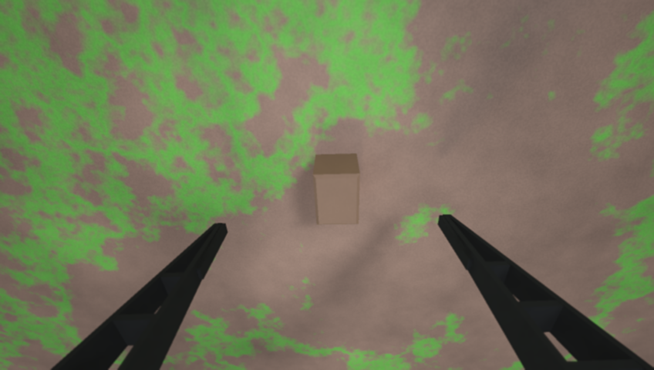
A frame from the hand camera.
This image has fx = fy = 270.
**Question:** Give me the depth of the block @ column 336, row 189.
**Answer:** The camera is 111 mm from the block @ column 336, row 189.

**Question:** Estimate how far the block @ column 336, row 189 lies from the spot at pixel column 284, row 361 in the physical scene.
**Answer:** Roughly 187 mm.

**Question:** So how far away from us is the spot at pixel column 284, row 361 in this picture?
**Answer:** About 224 mm.

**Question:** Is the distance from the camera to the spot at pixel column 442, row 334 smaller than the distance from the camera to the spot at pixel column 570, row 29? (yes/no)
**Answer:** No.

